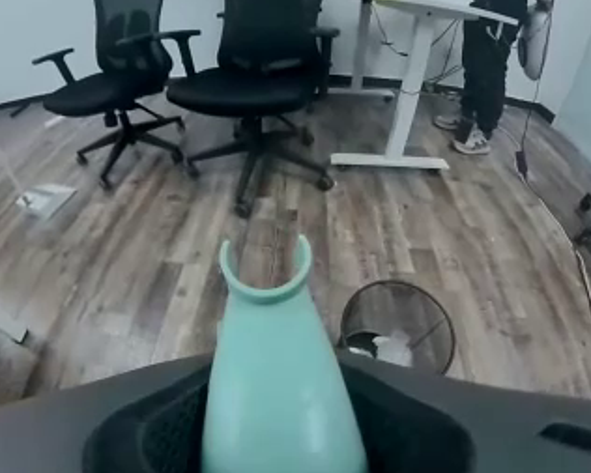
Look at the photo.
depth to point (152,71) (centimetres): 106
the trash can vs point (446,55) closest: trash can
